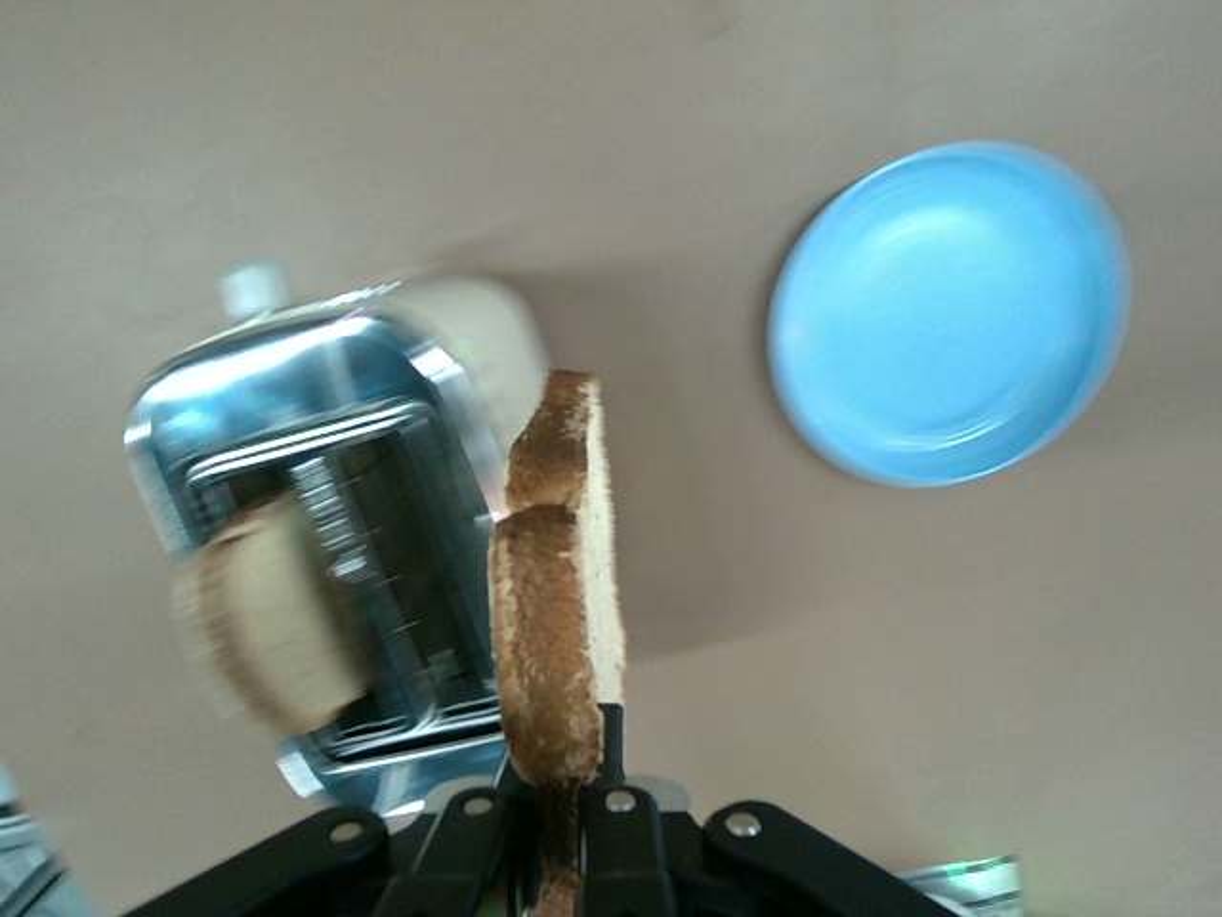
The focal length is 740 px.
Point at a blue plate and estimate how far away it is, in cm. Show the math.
Position in the image: (948, 319)
Endpoints: (782, 398), (1118, 229)
Size in the image = √((1118 - 782)² + (398 - 229)²) = 376 px
Real size ≈ 22.2 cm
Depth = focal length · real size / size in the image = 740 · 22.2 / 376 = 43.7 cm
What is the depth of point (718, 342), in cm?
46.9
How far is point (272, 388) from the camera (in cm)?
29.8
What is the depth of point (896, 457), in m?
0.474
